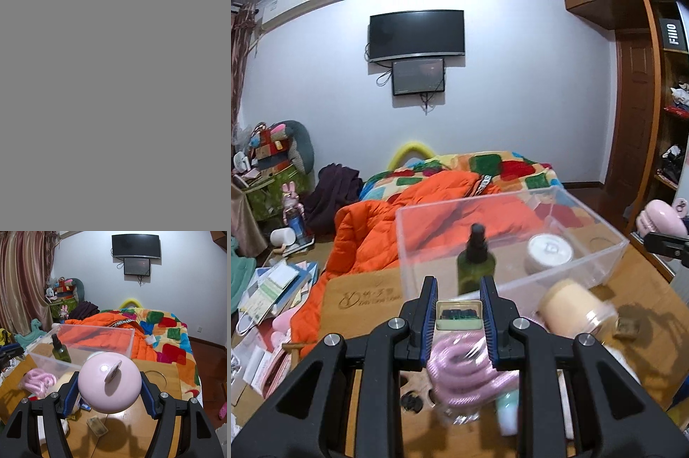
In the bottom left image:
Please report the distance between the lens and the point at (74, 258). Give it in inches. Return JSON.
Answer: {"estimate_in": 57.3}
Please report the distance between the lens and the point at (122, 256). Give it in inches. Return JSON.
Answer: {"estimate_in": 49.5}
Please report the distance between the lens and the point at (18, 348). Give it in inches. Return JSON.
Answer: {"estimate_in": 6.2}
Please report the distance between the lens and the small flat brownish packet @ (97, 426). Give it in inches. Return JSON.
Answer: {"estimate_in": 5.8}
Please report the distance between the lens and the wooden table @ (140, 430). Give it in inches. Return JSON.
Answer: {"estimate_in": 5.9}
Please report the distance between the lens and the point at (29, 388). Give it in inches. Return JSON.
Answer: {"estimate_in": 7.0}
